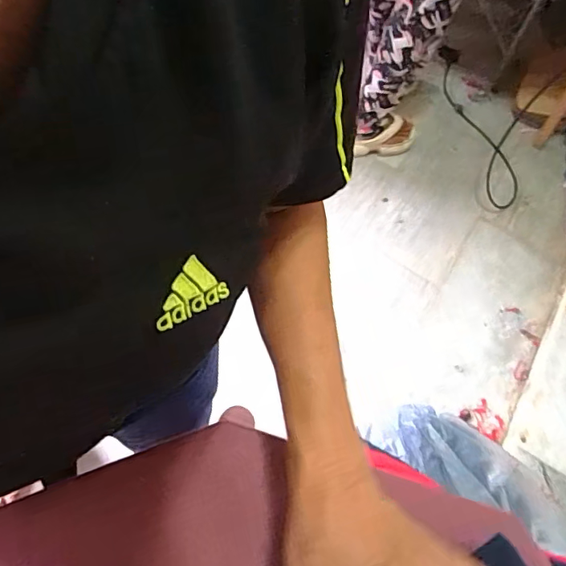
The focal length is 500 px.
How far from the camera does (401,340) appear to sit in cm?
135.6

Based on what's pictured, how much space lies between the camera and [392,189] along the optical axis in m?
1.512

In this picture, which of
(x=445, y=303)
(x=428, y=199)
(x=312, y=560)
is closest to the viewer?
(x=312, y=560)

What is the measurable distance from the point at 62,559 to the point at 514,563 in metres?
0.290

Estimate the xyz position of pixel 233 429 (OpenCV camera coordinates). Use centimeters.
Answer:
(-3.4, 10.5, 38.2)

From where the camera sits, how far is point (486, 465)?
888 millimetres

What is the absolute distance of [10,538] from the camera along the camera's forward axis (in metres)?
0.357

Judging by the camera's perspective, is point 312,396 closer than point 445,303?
Yes

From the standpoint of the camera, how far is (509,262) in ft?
4.707

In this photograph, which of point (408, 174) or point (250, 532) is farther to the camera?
point (408, 174)

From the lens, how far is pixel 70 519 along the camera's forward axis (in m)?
0.365

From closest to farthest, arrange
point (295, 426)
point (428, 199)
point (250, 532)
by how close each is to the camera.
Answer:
point (295, 426) → point (250, 532) → point (428, 199)

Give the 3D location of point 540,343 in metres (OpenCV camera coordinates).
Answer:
(0.690, 0.158, 1.304)

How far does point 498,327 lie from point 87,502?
1181 millimetres

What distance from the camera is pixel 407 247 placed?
1.437 m

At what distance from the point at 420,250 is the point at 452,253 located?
9.3 cm

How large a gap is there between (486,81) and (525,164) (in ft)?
1.116

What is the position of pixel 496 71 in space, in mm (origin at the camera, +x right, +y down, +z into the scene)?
(768, -762, 1675)

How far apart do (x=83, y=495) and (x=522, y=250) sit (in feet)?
4.611

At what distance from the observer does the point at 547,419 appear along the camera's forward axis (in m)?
1.201

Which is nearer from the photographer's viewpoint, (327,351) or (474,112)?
(327,351)

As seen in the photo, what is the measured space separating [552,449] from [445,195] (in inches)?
30.87

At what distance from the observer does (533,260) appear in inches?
56.73
